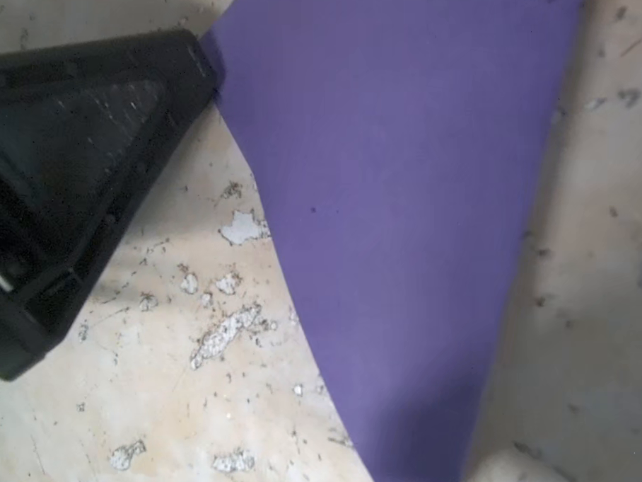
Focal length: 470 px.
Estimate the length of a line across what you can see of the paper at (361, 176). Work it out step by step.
Physical span ≈ 7.7 cm
Edge pixels: (240, 146), (526, 218)
Apparent span = √((526 - 240)² + (218 - 146)²) = 295 px
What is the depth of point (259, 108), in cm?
13.1
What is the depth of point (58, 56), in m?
0.107
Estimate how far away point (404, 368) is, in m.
0.121
